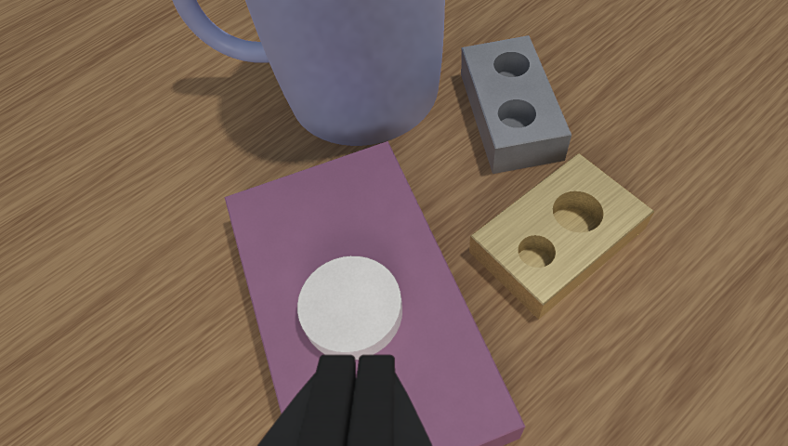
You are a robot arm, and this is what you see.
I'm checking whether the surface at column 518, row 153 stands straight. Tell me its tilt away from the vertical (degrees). ~0°
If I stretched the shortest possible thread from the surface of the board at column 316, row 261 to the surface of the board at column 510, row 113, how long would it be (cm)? ~4.0 cm
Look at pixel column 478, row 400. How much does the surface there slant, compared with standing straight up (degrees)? ~90°
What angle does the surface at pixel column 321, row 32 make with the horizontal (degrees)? ~89°
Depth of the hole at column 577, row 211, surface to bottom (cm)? ~1.3 cm
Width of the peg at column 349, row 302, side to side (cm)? ~3.6 cm
